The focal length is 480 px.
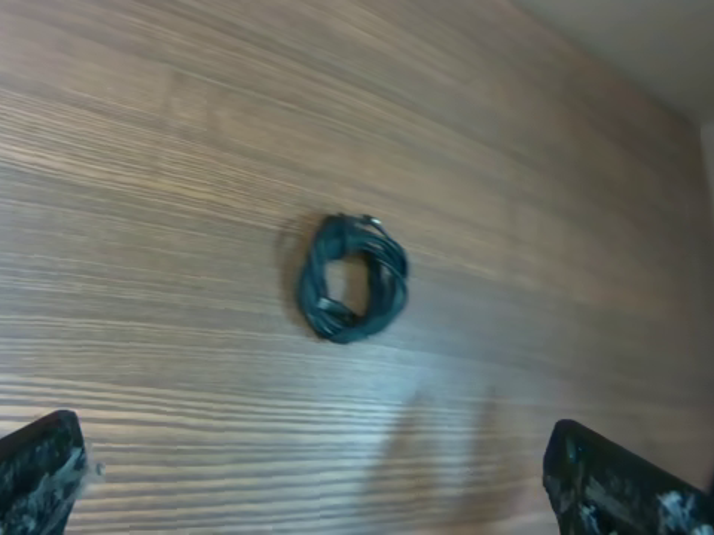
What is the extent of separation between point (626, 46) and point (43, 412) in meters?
0.851

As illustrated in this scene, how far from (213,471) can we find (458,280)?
28.0 cm

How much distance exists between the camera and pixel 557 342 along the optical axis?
543 mm

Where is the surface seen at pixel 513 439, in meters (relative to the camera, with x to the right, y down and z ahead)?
(0.149, 0.165, 0.472)

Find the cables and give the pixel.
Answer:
(353, 280)

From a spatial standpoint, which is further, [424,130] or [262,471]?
[424,130]

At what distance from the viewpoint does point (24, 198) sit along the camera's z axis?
266mm

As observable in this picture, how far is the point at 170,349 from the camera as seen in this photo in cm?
29.9

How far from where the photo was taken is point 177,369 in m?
0.299

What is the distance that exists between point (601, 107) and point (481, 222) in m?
0.360

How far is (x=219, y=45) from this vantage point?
0.364 metres

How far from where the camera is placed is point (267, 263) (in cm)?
35.2

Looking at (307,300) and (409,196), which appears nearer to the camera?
(307,300)

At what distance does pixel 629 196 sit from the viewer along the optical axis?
0.718 meters

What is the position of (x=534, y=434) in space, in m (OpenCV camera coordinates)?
(0.175, 0.166, 0.491)

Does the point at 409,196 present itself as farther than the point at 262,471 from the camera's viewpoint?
Yes

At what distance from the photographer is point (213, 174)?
1.116ft

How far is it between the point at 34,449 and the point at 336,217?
0.313m
